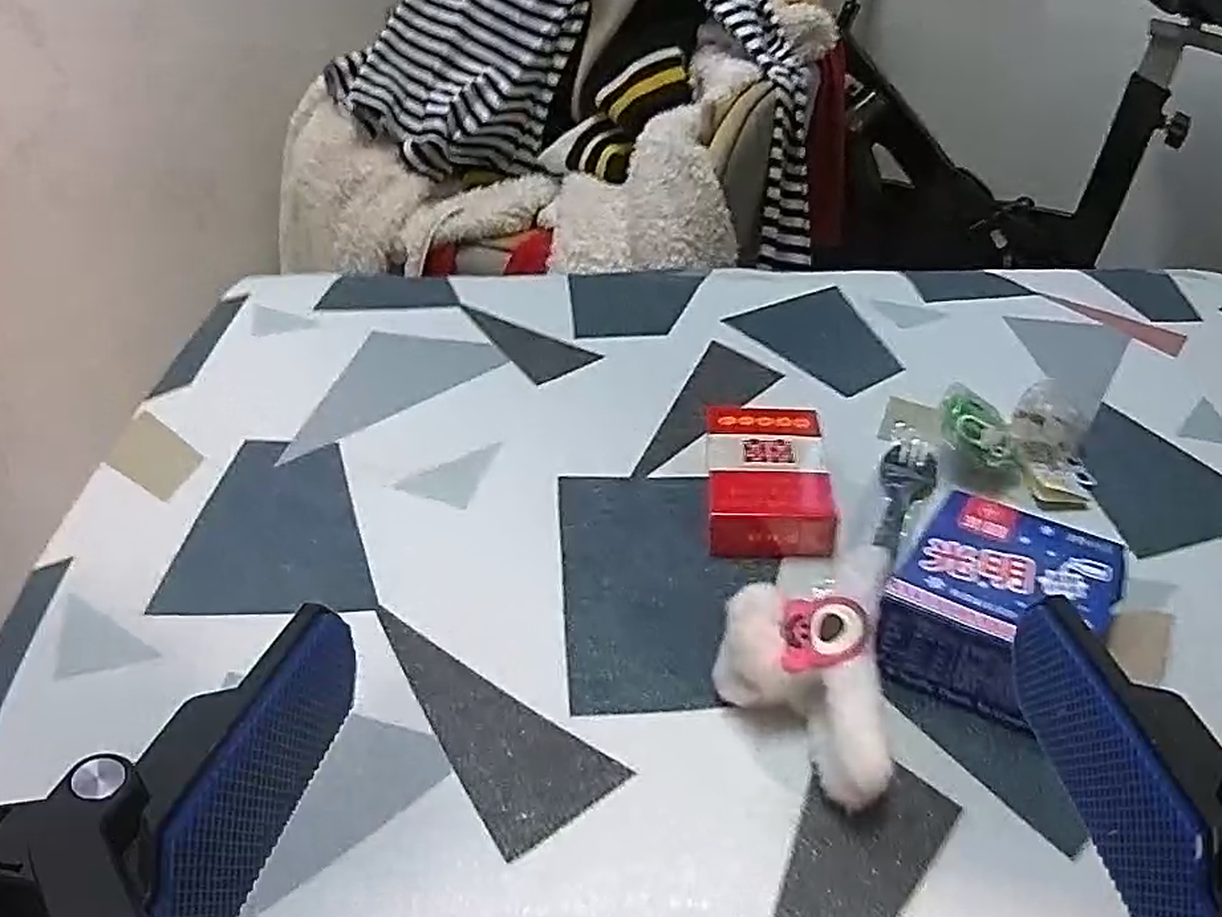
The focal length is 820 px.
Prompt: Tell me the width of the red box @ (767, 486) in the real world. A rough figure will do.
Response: 6 centimeters.

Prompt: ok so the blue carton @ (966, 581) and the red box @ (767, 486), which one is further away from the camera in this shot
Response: The red box.

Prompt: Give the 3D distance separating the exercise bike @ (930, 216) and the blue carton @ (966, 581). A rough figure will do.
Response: 94 centimeters.

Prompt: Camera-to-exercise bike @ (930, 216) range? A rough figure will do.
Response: 114 centimeters.

